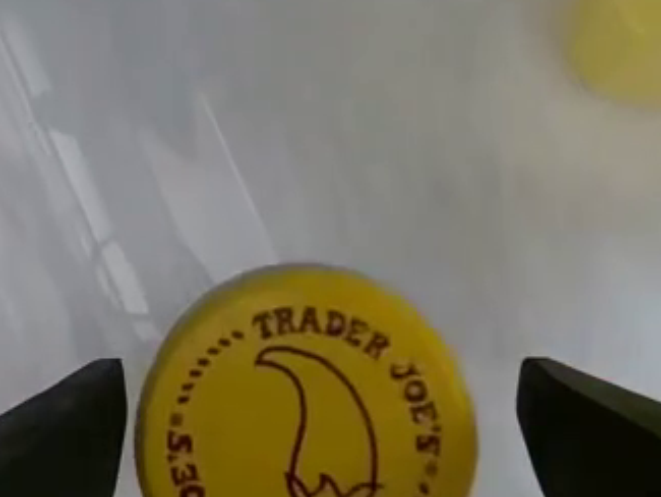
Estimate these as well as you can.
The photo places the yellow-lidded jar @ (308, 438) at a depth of 8.2 cm.
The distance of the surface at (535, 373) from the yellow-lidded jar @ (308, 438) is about 4.0 cm.
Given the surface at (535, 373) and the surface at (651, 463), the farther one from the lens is the surface at (535, 373).
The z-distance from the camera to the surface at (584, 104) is 21.2 cm.
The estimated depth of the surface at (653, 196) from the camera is 21.1 cm.
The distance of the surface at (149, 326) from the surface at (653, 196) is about 15.8 cm.
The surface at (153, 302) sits 19.6 cm from the camera.
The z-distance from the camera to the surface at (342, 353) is 8.3 cm.
